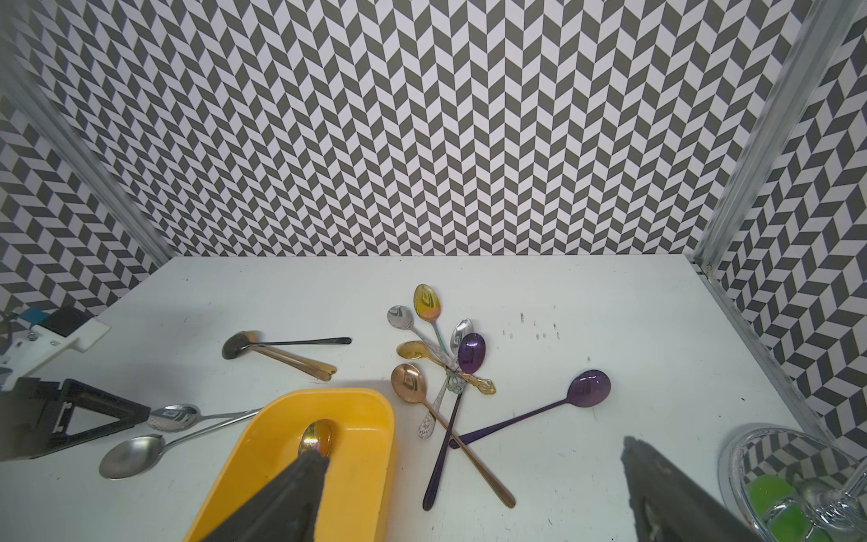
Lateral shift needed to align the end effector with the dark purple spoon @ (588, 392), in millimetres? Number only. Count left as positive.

-167

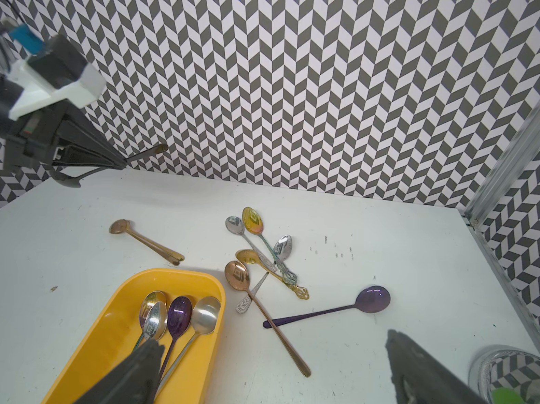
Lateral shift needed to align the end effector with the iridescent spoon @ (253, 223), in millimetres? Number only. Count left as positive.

+12

